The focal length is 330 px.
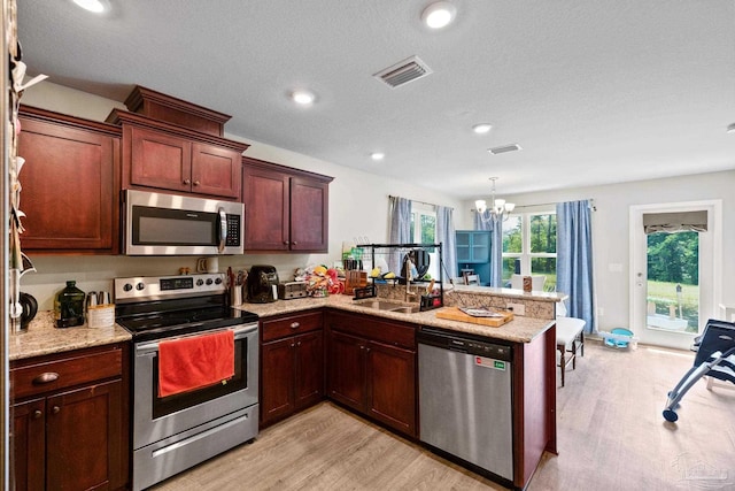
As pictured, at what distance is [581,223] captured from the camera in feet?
17.7

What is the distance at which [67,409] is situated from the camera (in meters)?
1.68

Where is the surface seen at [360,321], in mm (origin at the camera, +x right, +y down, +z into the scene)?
(-60, 610, 2678)

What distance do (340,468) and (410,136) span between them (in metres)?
2.74

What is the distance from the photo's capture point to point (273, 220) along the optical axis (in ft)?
10.0

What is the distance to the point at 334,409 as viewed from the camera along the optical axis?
2.86 m

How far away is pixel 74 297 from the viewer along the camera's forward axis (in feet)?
6.69

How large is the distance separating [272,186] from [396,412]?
215cm

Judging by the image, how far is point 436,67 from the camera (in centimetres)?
199

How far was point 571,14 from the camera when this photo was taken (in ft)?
5.02

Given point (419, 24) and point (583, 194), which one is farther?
point (583, 194)

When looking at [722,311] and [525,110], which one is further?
[722,311]

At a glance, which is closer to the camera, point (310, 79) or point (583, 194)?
point (310, 79)

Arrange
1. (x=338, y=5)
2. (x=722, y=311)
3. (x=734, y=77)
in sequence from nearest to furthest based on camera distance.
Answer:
(x=338, y=5) < (x=734, y=77) < (x=722, y=311)

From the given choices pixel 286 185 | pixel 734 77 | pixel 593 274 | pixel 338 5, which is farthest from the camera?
pixel 593 274

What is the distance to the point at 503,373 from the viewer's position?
1901 millimetres

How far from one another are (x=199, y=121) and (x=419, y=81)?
171 centimetres

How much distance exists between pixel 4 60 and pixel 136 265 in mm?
2341

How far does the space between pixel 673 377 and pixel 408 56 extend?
4391 mm

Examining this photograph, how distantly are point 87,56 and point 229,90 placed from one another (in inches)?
29.7

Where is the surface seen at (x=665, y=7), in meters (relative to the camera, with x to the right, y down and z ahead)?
(1.32, -1.05, 1.47)

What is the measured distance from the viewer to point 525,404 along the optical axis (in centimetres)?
189

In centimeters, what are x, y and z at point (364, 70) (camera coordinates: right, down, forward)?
(-2, -107, 204)
